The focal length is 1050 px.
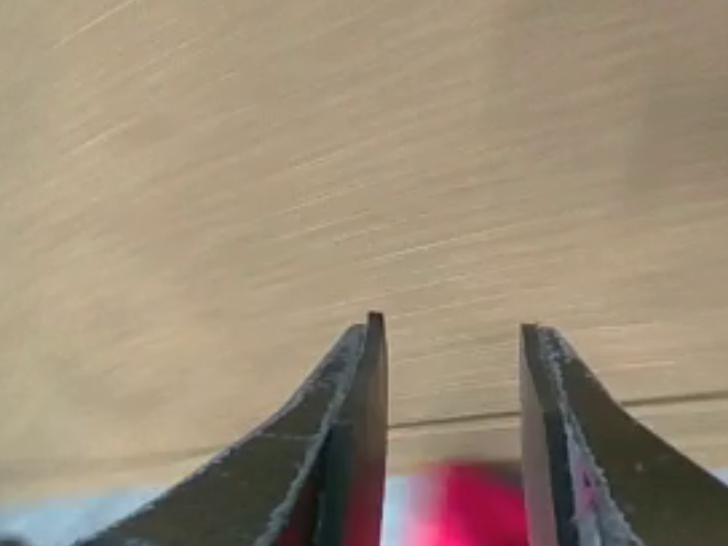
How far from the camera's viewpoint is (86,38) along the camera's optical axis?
0.843 feet

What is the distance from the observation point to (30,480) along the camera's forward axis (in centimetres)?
37.3

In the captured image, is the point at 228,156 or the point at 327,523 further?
the point at 228,156

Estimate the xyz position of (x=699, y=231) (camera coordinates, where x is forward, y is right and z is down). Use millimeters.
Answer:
(178, 58, -7)

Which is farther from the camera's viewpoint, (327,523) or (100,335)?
(100,335)

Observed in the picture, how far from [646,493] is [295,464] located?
3.1cm

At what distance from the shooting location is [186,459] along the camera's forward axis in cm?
30.8

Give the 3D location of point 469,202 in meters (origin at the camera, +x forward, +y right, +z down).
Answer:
(0.206, 0.021, -0.014)

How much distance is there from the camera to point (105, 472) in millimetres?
339

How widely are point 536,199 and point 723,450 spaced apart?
0.059m

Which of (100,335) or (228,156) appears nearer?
(228,156)

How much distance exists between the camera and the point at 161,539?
79 mm

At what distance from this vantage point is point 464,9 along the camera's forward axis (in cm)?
18.8

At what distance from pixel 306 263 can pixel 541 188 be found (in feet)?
0.223

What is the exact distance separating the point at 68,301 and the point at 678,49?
0.201 metres

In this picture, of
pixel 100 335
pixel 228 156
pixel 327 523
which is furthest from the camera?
pixel 100 335

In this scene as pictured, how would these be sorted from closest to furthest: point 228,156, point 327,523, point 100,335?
point 327,523 → point 228,156 → point 100,335

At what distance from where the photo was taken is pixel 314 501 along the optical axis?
0.091 m

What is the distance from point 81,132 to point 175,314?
52mm

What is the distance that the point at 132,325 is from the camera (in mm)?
294

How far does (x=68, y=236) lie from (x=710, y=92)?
189 millimetres

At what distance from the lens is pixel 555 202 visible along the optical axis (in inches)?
7.63

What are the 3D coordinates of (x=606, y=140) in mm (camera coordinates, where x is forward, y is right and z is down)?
(182, 43, -24)
